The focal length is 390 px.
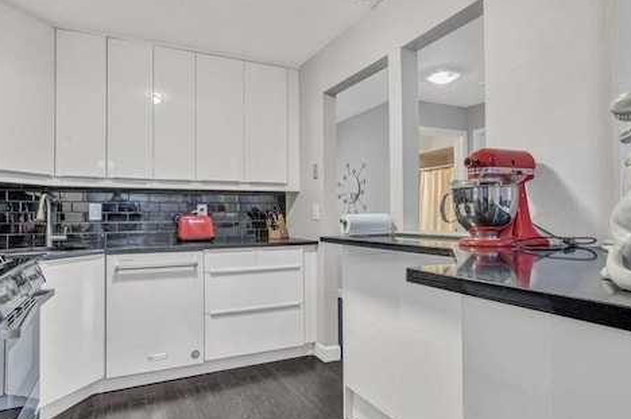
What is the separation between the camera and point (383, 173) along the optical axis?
17.5 feet

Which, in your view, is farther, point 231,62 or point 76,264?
point 231,62

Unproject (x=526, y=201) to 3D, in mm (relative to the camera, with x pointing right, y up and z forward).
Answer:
(708, 26, 1372)

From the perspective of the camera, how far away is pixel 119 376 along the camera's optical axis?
2.37 meters

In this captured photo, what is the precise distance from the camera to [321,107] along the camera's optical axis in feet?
9.87

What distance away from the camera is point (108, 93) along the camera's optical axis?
2631mm

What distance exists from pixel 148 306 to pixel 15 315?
1203mm

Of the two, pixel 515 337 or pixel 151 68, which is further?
pixel 151 68

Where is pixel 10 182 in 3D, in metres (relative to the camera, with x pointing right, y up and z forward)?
(-1.81, 0.16, 2.25)

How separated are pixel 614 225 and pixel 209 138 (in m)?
2.67

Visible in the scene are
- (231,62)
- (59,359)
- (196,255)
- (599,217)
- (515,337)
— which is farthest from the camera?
(231,62)

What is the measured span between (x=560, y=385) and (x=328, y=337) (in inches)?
92.9

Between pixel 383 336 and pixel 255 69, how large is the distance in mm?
2324

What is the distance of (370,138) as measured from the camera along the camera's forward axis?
17.6 ft

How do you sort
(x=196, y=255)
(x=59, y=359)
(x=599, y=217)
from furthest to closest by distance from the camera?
(x=196, y=255) > (x=59, y=359) > (x=599, y=217)

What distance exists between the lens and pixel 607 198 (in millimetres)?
1305

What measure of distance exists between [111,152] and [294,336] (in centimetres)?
184

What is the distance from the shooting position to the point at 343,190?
5.55m

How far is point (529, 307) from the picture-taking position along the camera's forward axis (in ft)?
2.22

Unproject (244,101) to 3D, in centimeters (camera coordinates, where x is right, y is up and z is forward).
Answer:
(-56, 85, 310)

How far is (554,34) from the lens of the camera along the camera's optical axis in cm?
147

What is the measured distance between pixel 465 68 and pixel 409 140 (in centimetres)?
182

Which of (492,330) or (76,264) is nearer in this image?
(492,330)
